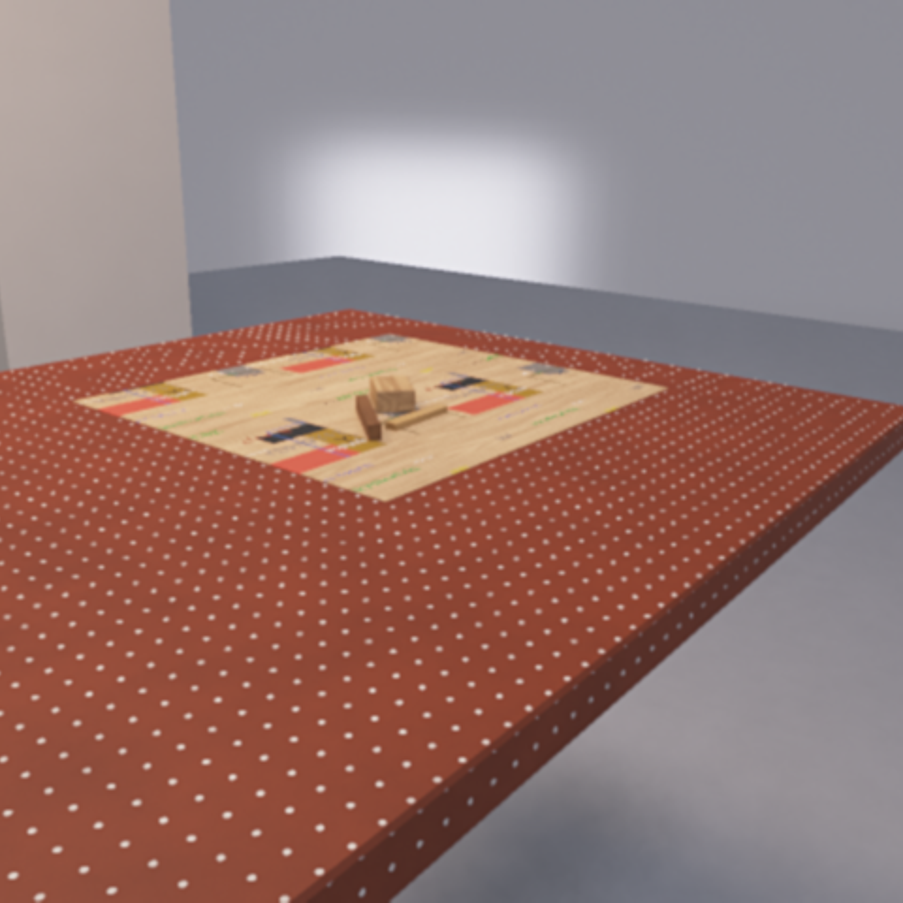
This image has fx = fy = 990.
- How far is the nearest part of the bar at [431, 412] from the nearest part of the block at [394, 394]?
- 0.4 in
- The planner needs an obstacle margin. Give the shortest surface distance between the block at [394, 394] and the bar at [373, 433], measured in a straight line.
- 0.2 in
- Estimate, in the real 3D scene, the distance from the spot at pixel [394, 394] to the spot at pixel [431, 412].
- 1.3 in
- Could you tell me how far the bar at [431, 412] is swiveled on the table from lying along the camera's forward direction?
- 36 deg
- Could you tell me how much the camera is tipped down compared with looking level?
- 18 deg
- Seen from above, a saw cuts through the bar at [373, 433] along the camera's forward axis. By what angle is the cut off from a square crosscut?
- 79 deg
